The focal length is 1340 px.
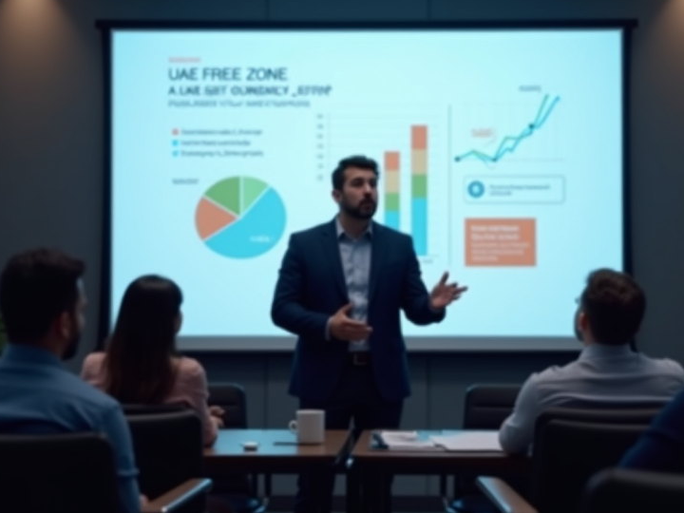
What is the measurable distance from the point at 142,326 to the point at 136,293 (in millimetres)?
98

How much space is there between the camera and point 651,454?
2.33m

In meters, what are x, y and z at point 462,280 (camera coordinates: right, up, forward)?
(0.71, -0.14, 7.94)

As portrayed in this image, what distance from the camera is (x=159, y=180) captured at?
8027 millimetres

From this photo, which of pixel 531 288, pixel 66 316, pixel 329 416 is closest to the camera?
pixel 66 316

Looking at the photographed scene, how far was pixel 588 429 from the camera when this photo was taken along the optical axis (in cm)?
323

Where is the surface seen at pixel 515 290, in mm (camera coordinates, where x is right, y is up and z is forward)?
(1026, -200, 7907)

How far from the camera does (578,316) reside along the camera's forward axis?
3.69 meters

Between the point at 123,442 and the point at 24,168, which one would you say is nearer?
the point at 123,442

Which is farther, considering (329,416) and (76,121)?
(76,121)

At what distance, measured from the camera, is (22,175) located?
818cm

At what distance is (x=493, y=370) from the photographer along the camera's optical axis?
799 cm

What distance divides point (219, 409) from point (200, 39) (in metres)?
3.99

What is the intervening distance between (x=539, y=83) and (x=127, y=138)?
8.17ft

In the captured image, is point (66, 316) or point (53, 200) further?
point (53, 200)

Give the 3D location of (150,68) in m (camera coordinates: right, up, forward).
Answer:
(-1.16, 1.13, 8.06)

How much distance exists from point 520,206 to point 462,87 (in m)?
0.79

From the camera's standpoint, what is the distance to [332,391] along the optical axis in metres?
5.22

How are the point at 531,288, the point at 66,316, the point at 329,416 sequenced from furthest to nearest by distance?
the point at 531,288, the point at 329,416, the point at 66,316

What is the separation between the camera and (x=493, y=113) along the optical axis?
7.96m

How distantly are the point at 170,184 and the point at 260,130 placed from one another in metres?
0.63

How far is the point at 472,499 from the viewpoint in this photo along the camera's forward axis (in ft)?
16.9

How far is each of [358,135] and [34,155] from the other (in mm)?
1989
